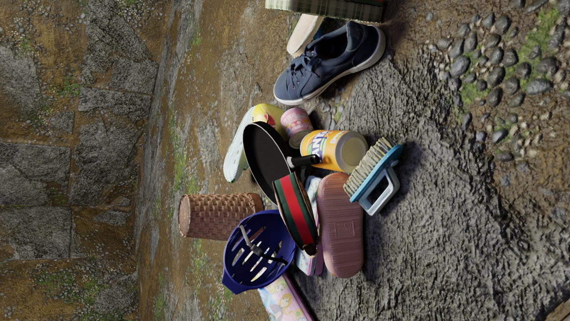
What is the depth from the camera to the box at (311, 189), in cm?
89.8
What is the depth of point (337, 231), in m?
0.745
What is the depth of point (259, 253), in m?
1.039
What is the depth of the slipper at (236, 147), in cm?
121.5
